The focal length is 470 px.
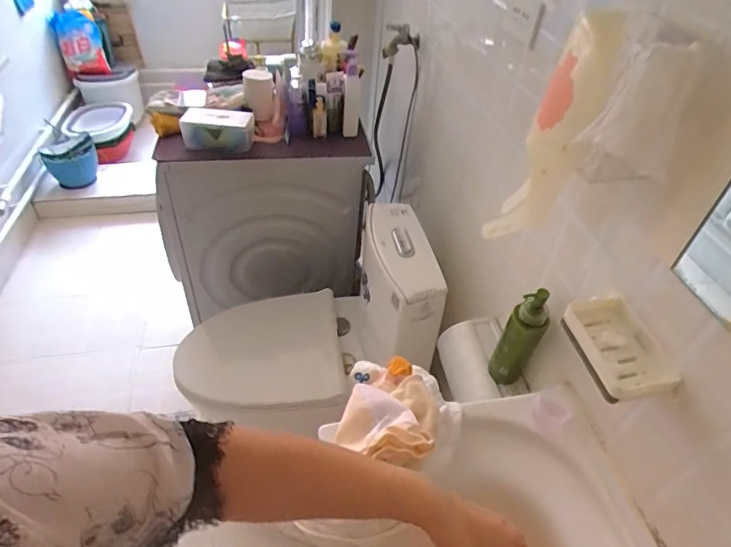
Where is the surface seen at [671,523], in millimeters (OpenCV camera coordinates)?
(391, 319, 596)

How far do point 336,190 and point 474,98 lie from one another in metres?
0.464

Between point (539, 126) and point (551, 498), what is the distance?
1.771 ft

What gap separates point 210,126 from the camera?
3.848 ft

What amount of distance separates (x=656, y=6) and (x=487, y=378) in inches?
27.15

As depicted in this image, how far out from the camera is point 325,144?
4.566 feet

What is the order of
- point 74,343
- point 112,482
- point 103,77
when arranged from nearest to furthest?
point 112,482
point 103,77
point 74,343

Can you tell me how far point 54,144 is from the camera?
1856mm

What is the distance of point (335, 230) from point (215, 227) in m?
0.370

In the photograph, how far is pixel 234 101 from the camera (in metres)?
1.276

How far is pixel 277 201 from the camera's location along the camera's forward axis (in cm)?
136.1

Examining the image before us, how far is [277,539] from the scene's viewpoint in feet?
1.873

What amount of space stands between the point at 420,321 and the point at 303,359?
3.895 feet

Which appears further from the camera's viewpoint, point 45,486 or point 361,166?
point 361,166

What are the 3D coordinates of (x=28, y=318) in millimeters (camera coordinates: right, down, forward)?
(-1263, 167, 1793)

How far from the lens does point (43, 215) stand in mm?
2041

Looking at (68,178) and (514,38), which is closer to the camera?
(514,38)

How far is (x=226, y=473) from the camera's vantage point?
0.370 metres

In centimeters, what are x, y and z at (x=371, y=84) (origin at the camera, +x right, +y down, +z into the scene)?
(2.4, -74.9, 183.5)

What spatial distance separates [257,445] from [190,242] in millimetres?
1191

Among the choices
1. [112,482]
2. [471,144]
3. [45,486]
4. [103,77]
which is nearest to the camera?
[45,486]

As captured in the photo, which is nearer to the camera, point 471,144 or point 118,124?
point 471,144

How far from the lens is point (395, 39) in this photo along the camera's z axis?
129.5 cm
